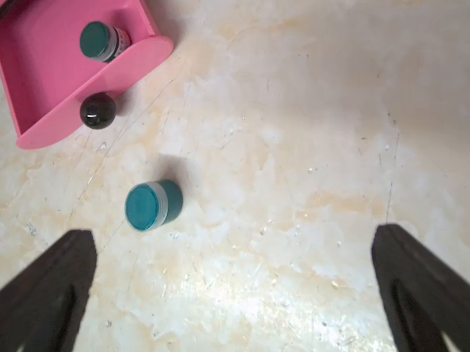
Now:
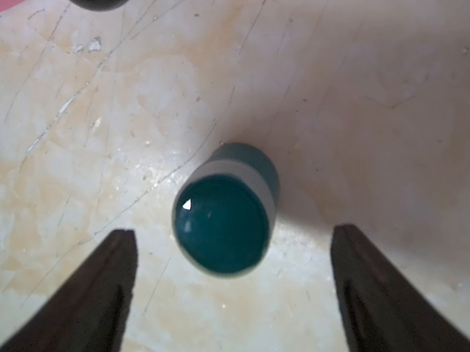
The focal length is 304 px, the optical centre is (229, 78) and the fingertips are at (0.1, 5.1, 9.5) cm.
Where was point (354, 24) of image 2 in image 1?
[202, 115]
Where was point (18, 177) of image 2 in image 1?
[68, 223]
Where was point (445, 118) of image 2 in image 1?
[242, 149]
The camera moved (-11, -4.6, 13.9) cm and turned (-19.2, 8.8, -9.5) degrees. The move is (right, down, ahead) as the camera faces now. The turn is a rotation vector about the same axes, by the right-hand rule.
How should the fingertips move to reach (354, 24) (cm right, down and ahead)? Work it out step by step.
Match in image 1: (202, 115)
Lens distortion: small
Corrected for the turn = (202, 115) rotated by (19.2, -8.8, 9.5) degrees = (155, 2)
Parallax in x = 155 - 354 = -199 px
Pixels from centre = 155 - 229 = -74 px
Depth = (focal length * move right - pixels from centre * move ahead) / parallax = (304 * (-11) - (-74) * 13.9) / (-199) = (-3344 - (-1028.6)) / (-199) = -2315.4 / (-199) = 11.6 cm
Right of the camera ~ 4.8 cm
Down from the camera ~ -1.9 cm
From the fingertips = (right, down, depth) - fingertips = (4.8, -1.9, 11.6) - (0.1, 5.1, 9.5) = (4.7, -7.0, 2.1) cm
Is that point where the fingertips would close? no
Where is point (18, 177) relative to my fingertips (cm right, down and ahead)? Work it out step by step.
Match in image 1: (68, 223)
Lens distortion: small, but non-square pixels can throw off triangulation
Estimated depth ~ 15.7 cm
Right of the camera ~ -10.9 cm
Down from the camera ~ 4.8 cm
From the fingertips = (right, down, depth) - fingertips = (-10.9, 4.8, 15.7) - (0.1, 5.1, 9.5) = (-11.0, -0.3, 6.2) cm
Is that point where the fingertips would close? no
